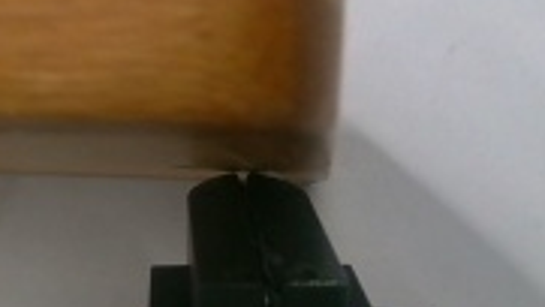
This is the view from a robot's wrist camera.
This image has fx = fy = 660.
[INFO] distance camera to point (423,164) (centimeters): 15.8
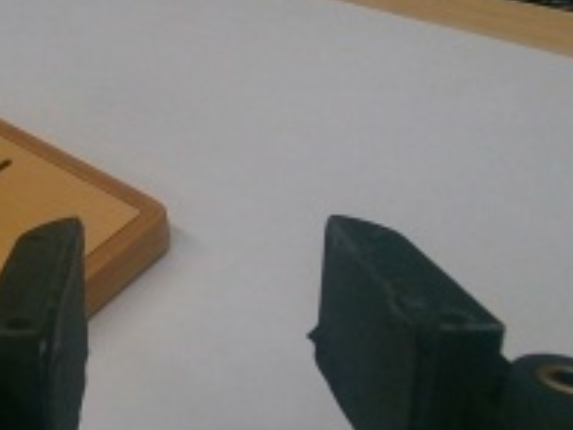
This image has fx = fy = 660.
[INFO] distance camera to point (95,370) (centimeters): 23.1
